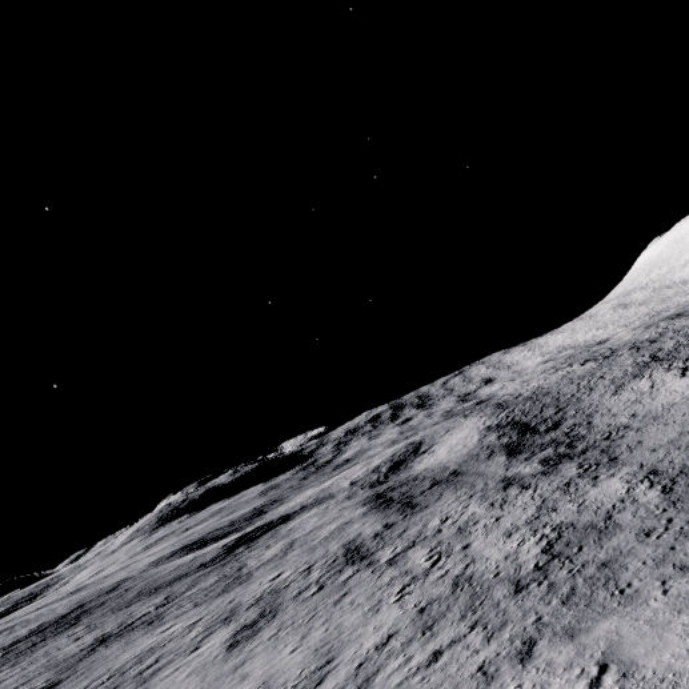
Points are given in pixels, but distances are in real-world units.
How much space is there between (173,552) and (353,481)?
40.6 metres

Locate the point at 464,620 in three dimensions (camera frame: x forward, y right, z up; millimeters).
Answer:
(13154, 3699, -8416)

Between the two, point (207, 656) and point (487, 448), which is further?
point (487, 448)

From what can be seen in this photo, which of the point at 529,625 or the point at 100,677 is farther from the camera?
the point at 100,677

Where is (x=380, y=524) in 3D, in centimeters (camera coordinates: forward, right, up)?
(3310, 287, -1382)

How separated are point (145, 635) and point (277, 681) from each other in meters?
22.1

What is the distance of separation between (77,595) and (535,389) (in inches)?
3172

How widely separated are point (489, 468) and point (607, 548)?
24502mm

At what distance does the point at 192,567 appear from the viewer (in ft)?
166

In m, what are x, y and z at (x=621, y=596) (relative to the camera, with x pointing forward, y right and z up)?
(10.39, 6.83, -6.19)

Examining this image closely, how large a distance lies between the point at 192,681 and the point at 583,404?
142ft

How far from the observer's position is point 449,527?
82.0 feet

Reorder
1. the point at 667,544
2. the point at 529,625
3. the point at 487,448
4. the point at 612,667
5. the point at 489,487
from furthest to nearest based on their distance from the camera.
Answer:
the point at 487,448 > the point at 489,487 > the point at 667,544 > the point at 529,625 > the point at 612,667

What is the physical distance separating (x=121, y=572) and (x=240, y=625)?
7173cm

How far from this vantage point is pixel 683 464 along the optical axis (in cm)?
1893

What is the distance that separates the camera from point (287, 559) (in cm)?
3529

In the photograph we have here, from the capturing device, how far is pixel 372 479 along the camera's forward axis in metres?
61.8

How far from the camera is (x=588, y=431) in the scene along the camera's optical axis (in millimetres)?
35858

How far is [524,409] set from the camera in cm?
5608

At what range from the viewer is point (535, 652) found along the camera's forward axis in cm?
963

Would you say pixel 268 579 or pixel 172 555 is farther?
pixel 172 555

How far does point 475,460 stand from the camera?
4297 cm

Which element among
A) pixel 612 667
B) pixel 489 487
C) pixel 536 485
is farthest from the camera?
pixel 489 487
